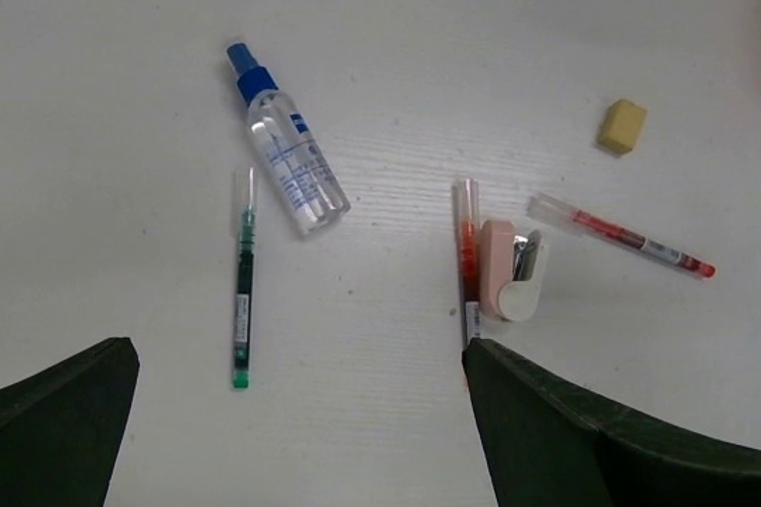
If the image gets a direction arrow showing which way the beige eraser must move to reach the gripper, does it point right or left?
left
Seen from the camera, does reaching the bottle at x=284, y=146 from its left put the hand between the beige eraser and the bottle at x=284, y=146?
no
